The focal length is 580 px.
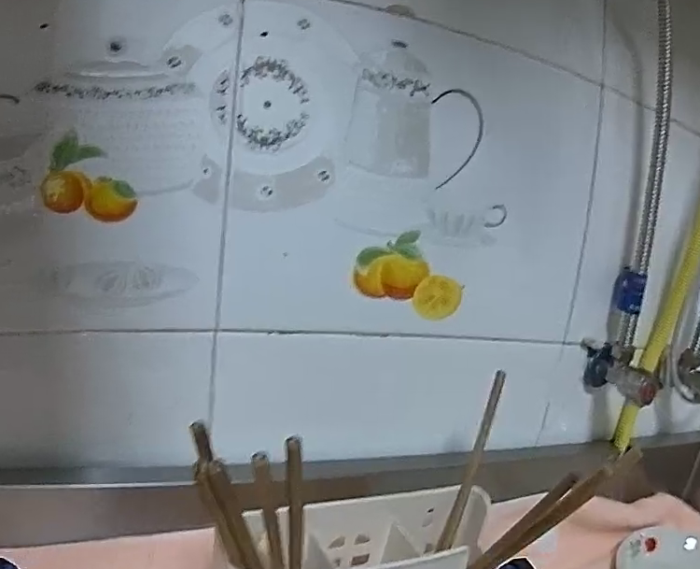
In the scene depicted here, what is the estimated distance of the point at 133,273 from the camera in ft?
1.215

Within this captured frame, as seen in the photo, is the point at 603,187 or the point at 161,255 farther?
the point at 603,187

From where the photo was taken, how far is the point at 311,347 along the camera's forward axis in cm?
43.2

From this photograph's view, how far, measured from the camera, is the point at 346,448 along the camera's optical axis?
46.5 cm

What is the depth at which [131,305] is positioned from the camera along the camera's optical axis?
1.227 ft

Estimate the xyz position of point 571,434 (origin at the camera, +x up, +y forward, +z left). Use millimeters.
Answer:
(-148, 567, -241)

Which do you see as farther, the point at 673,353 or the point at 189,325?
the point at 673,353

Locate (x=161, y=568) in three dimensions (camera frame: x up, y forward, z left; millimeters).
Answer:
(-207, 370, 137)

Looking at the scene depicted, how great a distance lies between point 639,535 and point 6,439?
0.639 metres

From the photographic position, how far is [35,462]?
1.203 ft

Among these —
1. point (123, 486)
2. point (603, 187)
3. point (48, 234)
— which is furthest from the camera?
point (603, 187)

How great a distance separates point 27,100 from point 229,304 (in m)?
0.201

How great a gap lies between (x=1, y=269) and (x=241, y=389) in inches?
7.71

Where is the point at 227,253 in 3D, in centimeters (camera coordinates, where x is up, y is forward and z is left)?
(2.2, 39.3, 8.4)

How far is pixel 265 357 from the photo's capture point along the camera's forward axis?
42.0cm

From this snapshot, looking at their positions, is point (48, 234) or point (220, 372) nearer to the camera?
point (48, 234)

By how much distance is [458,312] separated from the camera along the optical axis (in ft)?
1.560

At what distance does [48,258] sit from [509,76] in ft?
1.245

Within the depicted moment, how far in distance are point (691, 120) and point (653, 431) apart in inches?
14.38

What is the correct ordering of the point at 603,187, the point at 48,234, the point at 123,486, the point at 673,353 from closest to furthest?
1. the point at 48,234
2. the point at 123,486
3. the point at 603,187
4. the point at 673,353

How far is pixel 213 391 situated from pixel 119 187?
0.164 metres

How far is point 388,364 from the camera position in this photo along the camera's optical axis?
0.461 meters

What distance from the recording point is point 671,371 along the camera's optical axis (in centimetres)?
57.0
